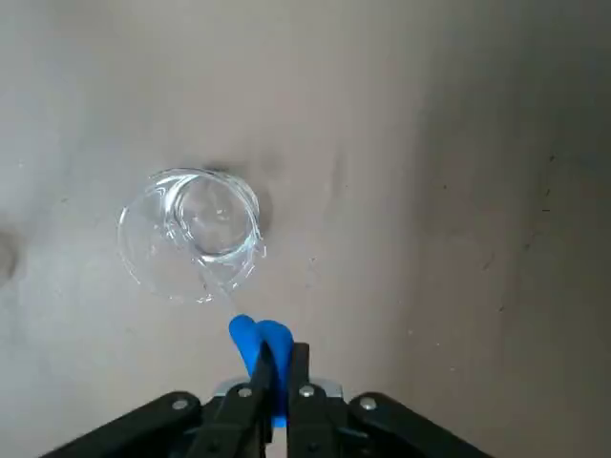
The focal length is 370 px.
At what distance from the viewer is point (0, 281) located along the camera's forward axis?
1.148 feet

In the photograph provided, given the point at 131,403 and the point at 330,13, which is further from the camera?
the point at 131,403

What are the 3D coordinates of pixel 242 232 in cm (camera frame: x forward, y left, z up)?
(36.3, 6.3, -0.2)

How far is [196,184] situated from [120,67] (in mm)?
122

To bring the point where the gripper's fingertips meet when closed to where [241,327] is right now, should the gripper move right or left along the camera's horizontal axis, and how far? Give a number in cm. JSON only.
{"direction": "left", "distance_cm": 2.1}

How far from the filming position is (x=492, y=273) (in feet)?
1.334

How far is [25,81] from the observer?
0.323 meters

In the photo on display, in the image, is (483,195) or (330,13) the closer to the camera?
(330,13)

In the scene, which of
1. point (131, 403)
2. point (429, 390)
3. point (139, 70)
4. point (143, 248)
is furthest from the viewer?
point (429, 390)

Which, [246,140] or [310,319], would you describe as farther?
[310,319]

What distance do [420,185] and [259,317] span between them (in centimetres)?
21.6

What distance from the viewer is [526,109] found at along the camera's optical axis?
0.379 m

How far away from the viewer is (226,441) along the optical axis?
8.0 centimetres

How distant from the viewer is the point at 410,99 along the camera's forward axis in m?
0.363

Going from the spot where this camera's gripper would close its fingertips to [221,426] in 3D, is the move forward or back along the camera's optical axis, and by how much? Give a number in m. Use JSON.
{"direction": "back", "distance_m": 0.070}

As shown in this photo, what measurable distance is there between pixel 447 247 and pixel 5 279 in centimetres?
44.1

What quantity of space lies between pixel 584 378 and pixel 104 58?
0.628 meters

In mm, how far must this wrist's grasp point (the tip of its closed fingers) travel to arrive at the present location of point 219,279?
232

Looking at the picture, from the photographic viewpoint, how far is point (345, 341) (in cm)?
40.1

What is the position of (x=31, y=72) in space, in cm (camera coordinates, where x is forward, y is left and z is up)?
(32.2, 24.2, 13.9)

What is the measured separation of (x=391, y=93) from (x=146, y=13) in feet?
0.771

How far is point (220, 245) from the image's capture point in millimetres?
364

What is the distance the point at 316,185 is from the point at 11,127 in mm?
280

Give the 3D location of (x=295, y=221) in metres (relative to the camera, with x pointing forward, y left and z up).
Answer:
(0.372, 0.011, 0.009)

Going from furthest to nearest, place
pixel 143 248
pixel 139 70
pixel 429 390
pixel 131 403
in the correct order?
pixel 429 390 > pixel 131 403 > pixel 143 248 > pixel 139 70

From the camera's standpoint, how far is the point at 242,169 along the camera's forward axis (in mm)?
357

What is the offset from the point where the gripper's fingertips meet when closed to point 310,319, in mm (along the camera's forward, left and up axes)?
(236, -13, -39)
